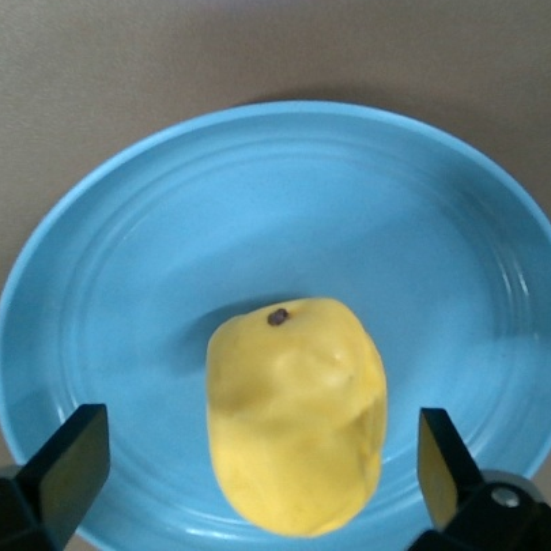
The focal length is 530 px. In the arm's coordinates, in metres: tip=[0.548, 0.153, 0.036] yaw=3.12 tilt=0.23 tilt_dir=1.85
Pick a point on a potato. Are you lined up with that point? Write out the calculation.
Potato: pixel (297, 414)
Going straight down, the gripper lands at: (268, 418)
Gap right in the picture ≈ 0.009 m
Gap up in the picture ≈ 0.008 m
Picture right, in the arm's axes = (cos(yaw), sin(yaw)) = (cos(3.12), sin(3.12)) = (-1.000, 0.022)
Picture up, in the arm's axes = (-sin(yaw), cos(yaw)) = (-0.022, -1.000)
Move = gap right · picture right + gap up · picture up = 0.009 · (-1.000, 0.022) + 0.008 · (-0.022, -1.000) = (-0.009, -0.008) m
New position = tip + move = (0.548, 0.153) + (-0.009, -0.008) = (0.539, 0.145) m
Length of the move = √((-0.009)² + (-0.008)²) = 0.012 m
Lined up (within 0.02 m)? 0.012 < 0.02, so yes
